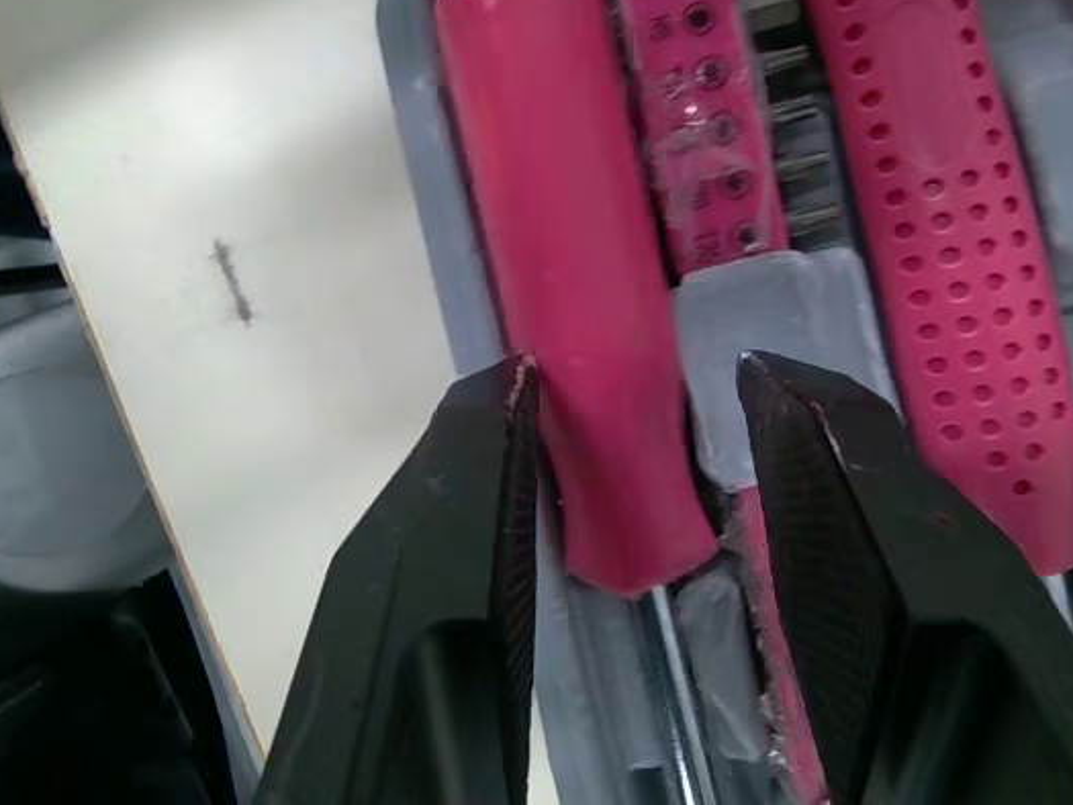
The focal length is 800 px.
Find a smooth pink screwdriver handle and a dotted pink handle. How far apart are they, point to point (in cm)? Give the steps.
Smooth pink screwdriver handle: pixel (558, 252), depth ≈ 10.7 cm
Dotted pink handle: pixel (947, 193), depth ≈ 11.1 cm
Difference across the image ≈ 5.5 cm
Depth difference = 11.1 − 10.7 = 0.4 cm
Straight-line distance = √(difference across the image² + depth difference²) = √(5.5² + 0.4²) = 5.5 cm
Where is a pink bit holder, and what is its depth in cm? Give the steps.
Location: (700, 111)
Edges: (640, 111), (759, 87)
Size in the image = √((759 − 640)² + (111 − 87)²) = 121 px
Real size ≈ 1.7 cm
Distance from the camera = focal length × real size ÷ size in the image = 800 × 1.7 ÷ 121 = 11.2 cm
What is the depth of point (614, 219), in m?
0.109
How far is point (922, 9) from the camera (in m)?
0.109
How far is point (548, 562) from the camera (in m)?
0.122
